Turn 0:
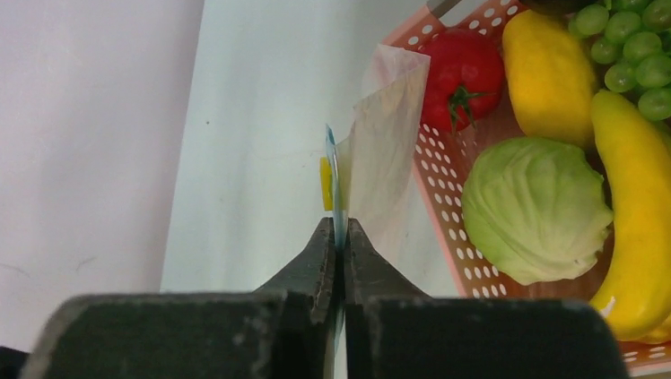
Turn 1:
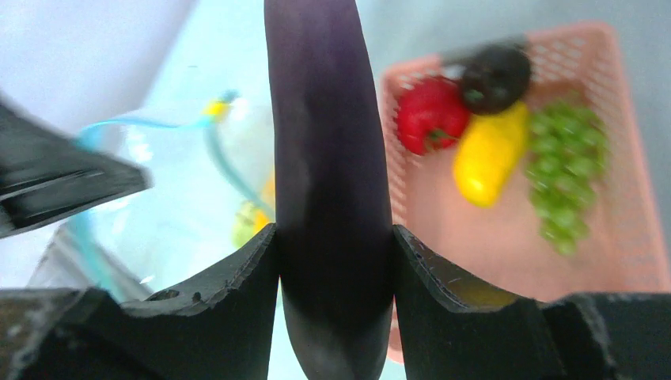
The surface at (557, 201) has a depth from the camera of 31.3 centimetres.
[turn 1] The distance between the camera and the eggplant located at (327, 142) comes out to 11.4 centimetres.
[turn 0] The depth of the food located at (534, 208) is 22.6 centimetres.
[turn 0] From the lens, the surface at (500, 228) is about 24.2 centimetres away.
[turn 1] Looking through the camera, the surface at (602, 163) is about 30.2 centimetres away.
